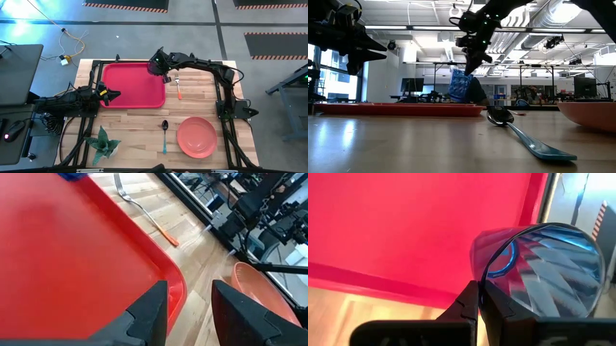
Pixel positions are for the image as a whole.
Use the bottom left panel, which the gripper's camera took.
I want to know how far the plate at (x=265, y=292) is from the camera.
[A] 647 mm [B] 1889 mm [C] 1105 mm [D] 378 mm
=> A
How far back from the lens is the fork at (x=144, y=212)?
[A] 1522 mm [B] 306 mm [C] 891 mm [D] 522 mm
=> D
Does the point at (x=199, y=227) appear closer to the camera than the tray floor at (x=31, y=256) in this picture?
[A] No [B] Yes
=> A
Who's farther from the camera here, the point at (x=10, y=212) or the point at (x=226, y=218)?
[A] the point at (x=10, y=212) [B] the point at (x=226, y=218)
=> B
distance from the fork at (x=144, y=212) to the plate at (x=265, y=292)?
[A] 406 mm [B] 714 mm
=> A
The point at (x=71, y=183) — depth?
[A] 191 mm [B] 409 mm
=> B
Which is farther from the spot the photo was taken from, the point at (x=44, y=277) or the point at (x=198, y=206)?
[A] the point at (x=198, y=206) [B] the point at (x=44, y=277)
=> A
